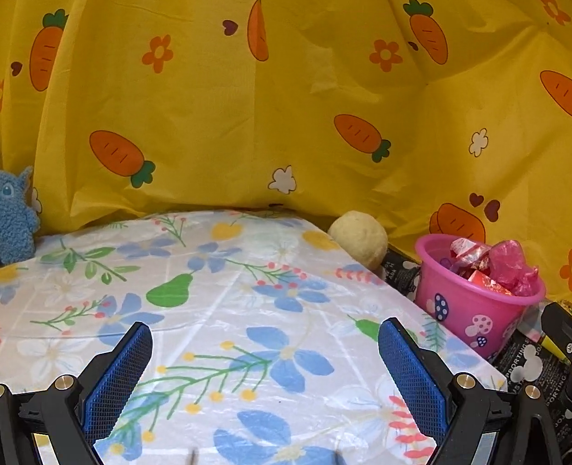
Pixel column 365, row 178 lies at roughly seventy-one centimetres from the camera.
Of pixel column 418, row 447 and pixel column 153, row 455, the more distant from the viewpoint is pixel column 418, row 447.
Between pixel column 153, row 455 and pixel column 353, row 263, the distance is forty-two centimetres.
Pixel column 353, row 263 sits forty-eight centimetres from the camera.
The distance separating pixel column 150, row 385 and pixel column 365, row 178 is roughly sixty-seven centimetres.
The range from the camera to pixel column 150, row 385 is twenty-one centimetres.
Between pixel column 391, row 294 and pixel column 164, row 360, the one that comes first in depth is pixel column 164, row 360.
